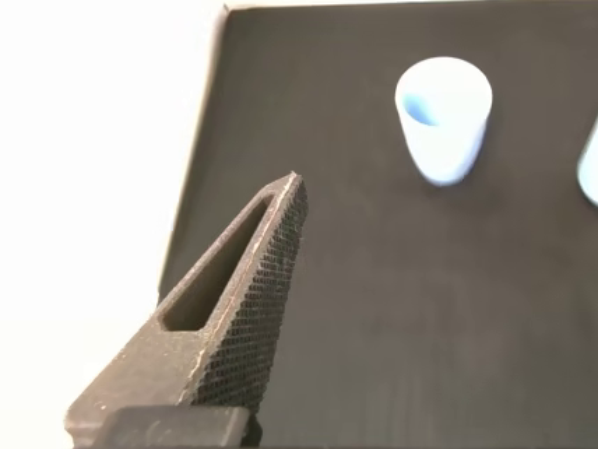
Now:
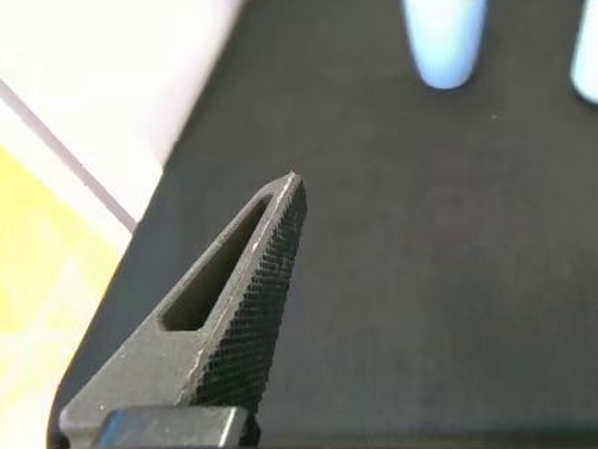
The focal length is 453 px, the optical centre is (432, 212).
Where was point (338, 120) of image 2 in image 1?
[335, 226]
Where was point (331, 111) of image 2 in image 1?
[327, 211]
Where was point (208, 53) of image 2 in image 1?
[190, 129]
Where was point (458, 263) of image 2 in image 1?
[462, 417]
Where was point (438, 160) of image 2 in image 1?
[439, 282]
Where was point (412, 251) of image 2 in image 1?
[418, 401]
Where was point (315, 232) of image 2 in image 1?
[322, 378]
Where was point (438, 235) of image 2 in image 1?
[442, 382]
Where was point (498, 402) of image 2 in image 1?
out of view
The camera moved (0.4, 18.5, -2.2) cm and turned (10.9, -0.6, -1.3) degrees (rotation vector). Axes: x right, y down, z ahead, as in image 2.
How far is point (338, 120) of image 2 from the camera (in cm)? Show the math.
In image 1: (335, 226)
Lens distortion: small
With the camera's turn undone = (335, 226) rotated by (-10.9, 0.6, 1.3) degrees = (336, 311)
Shift in y = 311 - 120 = 191 px
Pixels from centre = 311 - 212 = 99 px
Depth = (focal length * move down - pixels from centre * move ahead) / shift = (453 * 18.5 - 99 * (-2.2)) / 191 = (8380.5 - (-217.8)) / 191 = 8598.3 / 191 = 45.0 cm
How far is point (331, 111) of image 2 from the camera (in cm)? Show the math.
In image 1: (327, 211)
Lens distortion: small
With the camera's turn undone = (327, 211) rotated by (-10.9, 0.6, 1.3) degrees = (329, 296)
Shift in y = 296 - 111 = 185 px
Pixels from centre = 296 - 212 = 84 px
Depth = (focal length * move down - pixels from centre * move ahead) / shift = (453 * 18.5 - 84 * (-2.2)) / 185 = (8380.5 - (-184.8)) / 185 = 8565.3 / 185 = 46.3 cm
